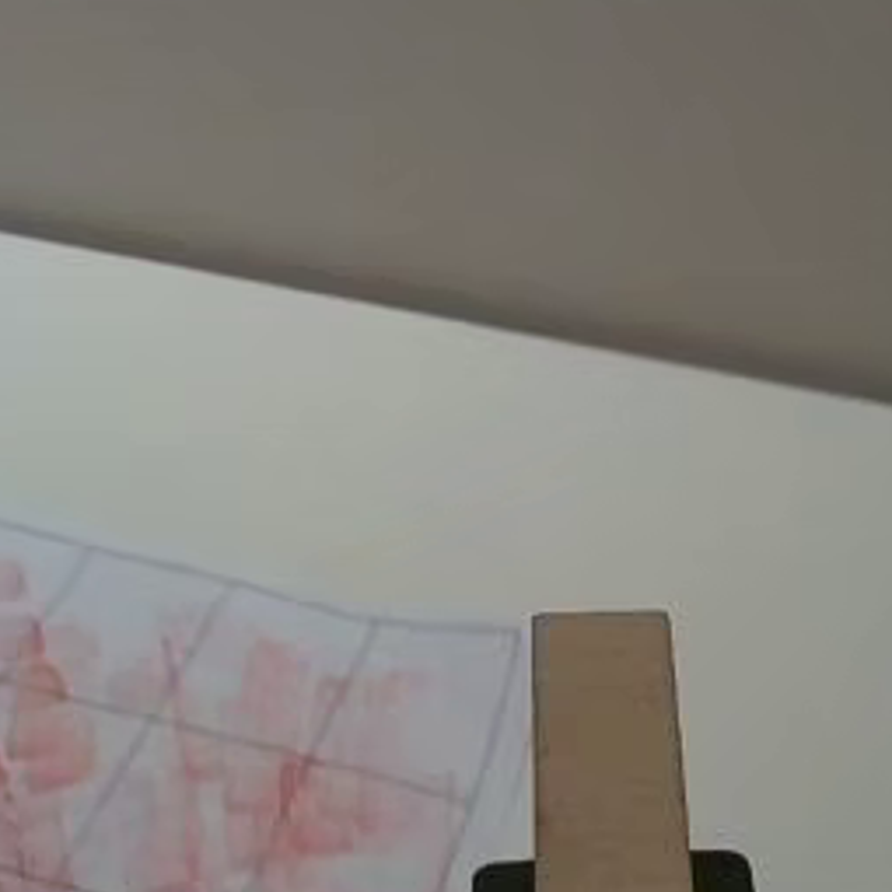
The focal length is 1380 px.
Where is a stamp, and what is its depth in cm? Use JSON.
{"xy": [613, 778], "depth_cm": 16.9}
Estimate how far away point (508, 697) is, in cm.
29.1
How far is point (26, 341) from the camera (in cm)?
35.1
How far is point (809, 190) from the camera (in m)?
0.338
